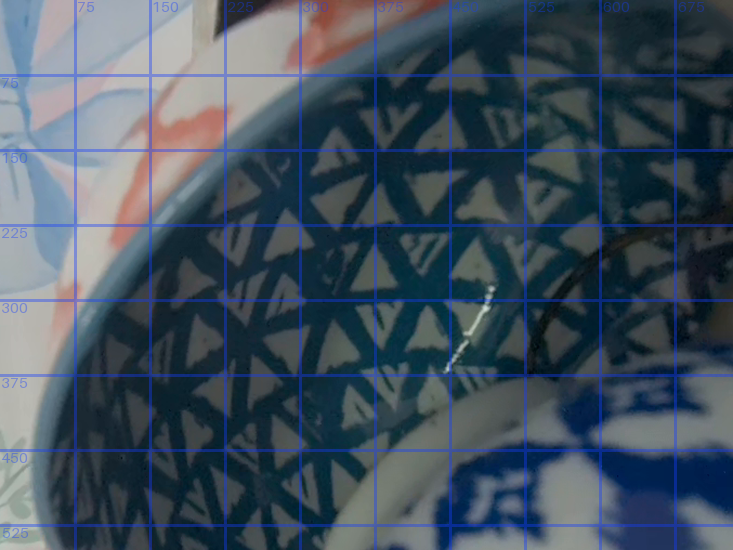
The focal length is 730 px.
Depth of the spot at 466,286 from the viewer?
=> ~0.141 metres
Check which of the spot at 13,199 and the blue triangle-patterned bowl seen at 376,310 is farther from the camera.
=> the spot at 13,199
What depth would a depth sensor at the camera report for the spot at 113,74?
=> ~0.293 metres
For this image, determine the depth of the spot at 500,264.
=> ~0.140 metres
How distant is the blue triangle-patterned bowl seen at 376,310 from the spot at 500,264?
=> ~0.024 metres
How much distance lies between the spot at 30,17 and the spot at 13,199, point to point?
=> ~0.064 metres
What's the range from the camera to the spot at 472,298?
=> ~0.142 metres
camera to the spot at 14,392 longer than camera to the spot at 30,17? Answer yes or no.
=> yes
